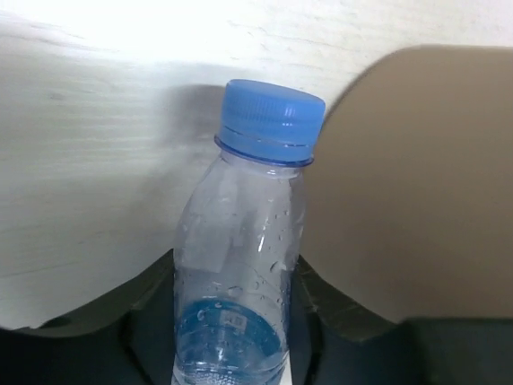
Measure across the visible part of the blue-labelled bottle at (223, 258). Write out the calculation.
Actual size ≈ 4.1 cm
Edges: (175, 251), (293, 269)
Size in pixels = √((293 - 175)² + (269 - 251)²) = 119 px
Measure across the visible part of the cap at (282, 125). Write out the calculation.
Actual size ≈ 3.1 cm
Edges: (222, 112), (318, 134)
Size in pixels = √((318 - 222)² + (134 - 112)²) = 98 px
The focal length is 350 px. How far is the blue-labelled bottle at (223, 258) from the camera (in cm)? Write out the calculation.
Distance = focal length × actual size / size in pixels = 350 × 4.1 / 119 = 12.1 cm
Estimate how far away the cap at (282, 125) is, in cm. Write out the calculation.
Distance = focal length × actual size / size in pixels = 350 × 3.1 / 98 = 11.1 cm
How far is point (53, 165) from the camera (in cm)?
11.8
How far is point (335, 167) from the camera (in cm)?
16.4
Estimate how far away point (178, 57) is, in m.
0.124
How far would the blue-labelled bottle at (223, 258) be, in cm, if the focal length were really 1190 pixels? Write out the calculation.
Distance = focal length × actual size / size in pixels = 1190 × 4.1 / 119 = 41.0 cm
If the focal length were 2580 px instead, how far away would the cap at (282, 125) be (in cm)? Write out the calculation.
Distance = focal length × actual size / size in pixels = 2580 × 3.1 / 98 = 81.6 cm
